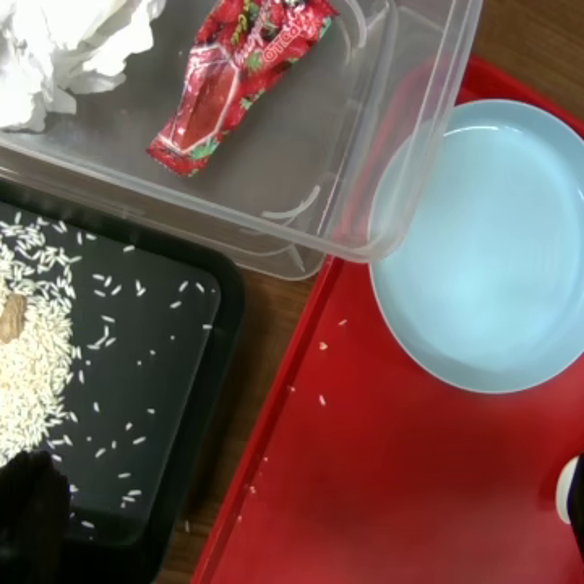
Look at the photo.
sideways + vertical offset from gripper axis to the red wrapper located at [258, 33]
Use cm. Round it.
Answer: Left: 3cm; up: 7cm
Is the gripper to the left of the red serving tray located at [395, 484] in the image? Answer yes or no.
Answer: Yes
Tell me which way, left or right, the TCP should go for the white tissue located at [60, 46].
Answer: Left
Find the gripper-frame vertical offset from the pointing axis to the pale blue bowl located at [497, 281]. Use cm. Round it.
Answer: Down: 7cm
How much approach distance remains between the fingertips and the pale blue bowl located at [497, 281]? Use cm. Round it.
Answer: Approx. 25cm
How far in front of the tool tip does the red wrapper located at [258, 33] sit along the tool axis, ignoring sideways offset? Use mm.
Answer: Approx. 253mm
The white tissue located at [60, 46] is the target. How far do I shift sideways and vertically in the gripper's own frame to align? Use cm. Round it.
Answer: Left: 12cm; up: 7cm
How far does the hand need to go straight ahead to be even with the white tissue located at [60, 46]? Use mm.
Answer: Approx. 206mm
